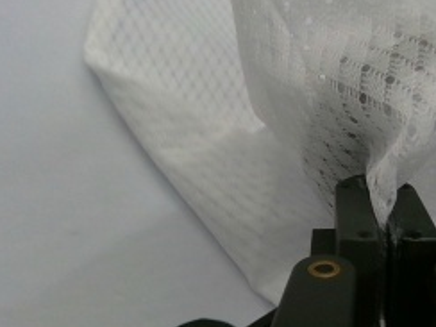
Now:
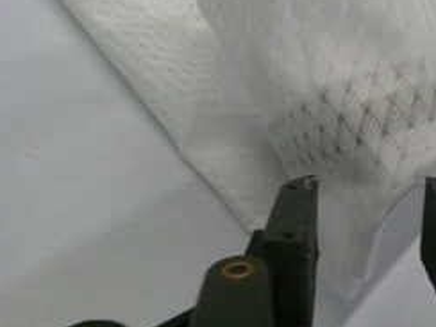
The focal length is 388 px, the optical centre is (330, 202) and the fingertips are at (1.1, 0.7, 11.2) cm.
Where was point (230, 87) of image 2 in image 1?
[292, 204]
